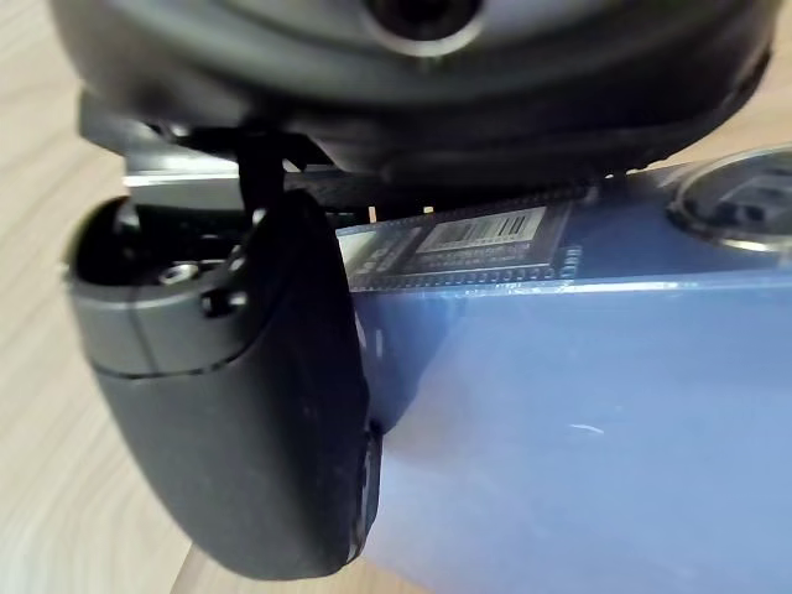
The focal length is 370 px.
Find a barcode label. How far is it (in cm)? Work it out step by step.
Location: (496, 229)
Endpoints: (423, 242), (540, 223)
Apparent size = √((540 − 423)² + (242 − 223)²) = 119 px
Real size ≈ 2.8 cm
Distance from the camera = focal length × real size / apparent size = 370 × 2.8 / 119 = 8.7 cm
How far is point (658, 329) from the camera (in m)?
0.062
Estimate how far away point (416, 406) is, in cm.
9.2
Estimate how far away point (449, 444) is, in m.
0.096
